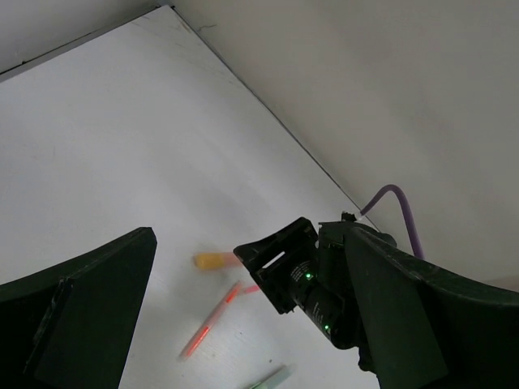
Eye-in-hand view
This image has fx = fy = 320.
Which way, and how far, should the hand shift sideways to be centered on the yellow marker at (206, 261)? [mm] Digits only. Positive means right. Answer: -77
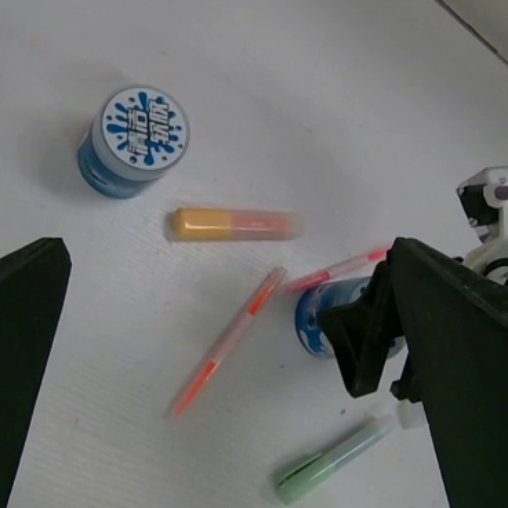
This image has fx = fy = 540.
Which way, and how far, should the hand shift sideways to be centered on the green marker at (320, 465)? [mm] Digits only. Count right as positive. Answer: +62
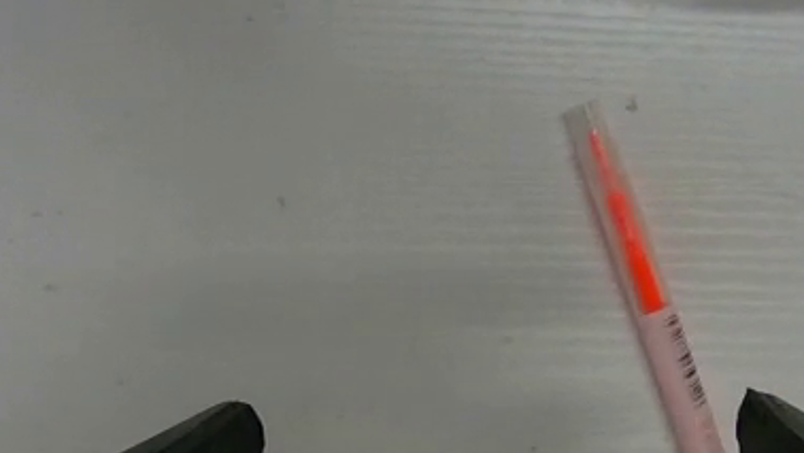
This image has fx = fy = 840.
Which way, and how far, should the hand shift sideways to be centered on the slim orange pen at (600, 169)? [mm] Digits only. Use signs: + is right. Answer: +24
